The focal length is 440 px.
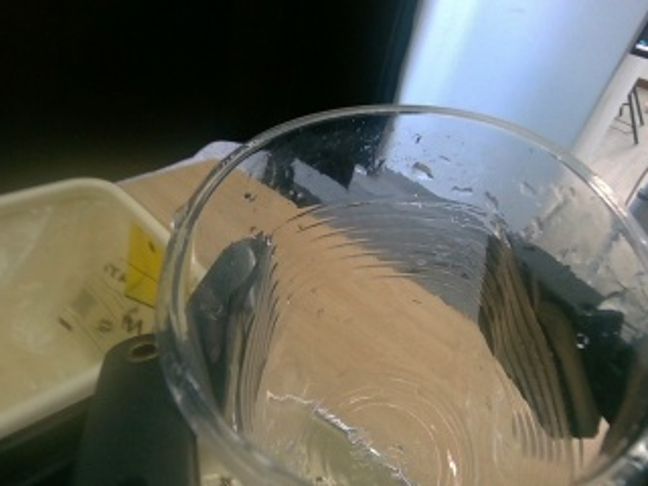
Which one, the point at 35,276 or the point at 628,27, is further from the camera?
the point at 628,27

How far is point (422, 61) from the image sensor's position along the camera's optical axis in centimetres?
152.3

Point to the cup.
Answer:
(420,304)

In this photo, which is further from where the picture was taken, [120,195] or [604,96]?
[604,96]

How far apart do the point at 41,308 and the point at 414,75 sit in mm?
1495

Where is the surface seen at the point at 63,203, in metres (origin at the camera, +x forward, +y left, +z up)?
(0.303, 0.175, 0.027)

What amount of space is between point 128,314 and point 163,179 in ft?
1.05

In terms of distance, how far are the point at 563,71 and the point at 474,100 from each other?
11.46 inches

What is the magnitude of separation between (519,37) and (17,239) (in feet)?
5.05

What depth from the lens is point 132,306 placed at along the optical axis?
1.066 feet

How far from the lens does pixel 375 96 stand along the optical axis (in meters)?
1.42

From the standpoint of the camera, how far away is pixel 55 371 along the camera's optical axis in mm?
319

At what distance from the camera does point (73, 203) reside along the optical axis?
1.004 ft

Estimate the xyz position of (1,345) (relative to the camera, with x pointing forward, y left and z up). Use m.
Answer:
(0.303, 0.217, -0.069)

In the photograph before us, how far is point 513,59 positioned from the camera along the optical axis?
1437 millimetres

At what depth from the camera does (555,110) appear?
1474mm

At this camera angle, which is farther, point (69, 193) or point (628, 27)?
point (628, 27)

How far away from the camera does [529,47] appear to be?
1.40m
